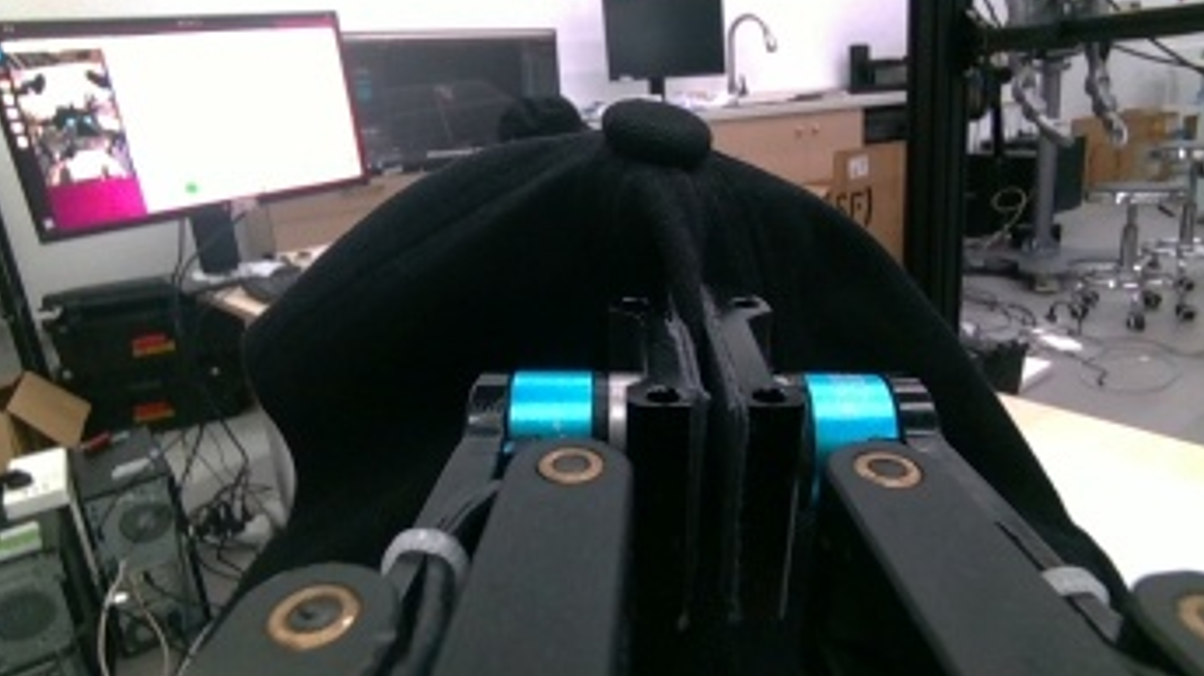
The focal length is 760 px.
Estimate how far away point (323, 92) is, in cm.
157.7
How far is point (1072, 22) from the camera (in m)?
1.13
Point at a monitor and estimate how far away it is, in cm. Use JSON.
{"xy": [169, 113], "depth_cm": 139.7}
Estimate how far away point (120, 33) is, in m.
1.33
